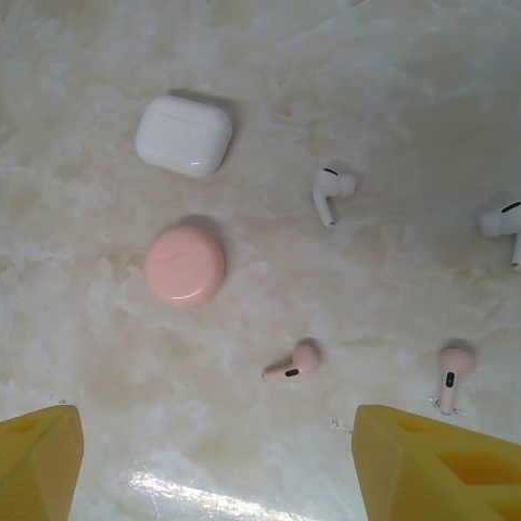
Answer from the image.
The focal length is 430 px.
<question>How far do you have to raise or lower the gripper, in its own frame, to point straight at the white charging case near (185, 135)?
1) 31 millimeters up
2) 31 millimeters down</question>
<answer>1</answer>
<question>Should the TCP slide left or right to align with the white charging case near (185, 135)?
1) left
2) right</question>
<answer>1</answer>
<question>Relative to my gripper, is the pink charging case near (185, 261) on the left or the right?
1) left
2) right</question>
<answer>1</answer>
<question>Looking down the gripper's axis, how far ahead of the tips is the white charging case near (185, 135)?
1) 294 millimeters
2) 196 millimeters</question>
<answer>2</answer>
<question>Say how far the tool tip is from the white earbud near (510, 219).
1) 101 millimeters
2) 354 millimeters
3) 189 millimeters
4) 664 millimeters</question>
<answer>3</answer>
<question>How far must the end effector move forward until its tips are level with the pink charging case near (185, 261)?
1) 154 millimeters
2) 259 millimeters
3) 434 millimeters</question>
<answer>1</answer>
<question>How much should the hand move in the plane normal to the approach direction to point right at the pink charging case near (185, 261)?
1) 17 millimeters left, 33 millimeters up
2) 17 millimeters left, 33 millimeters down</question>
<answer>2</answer>
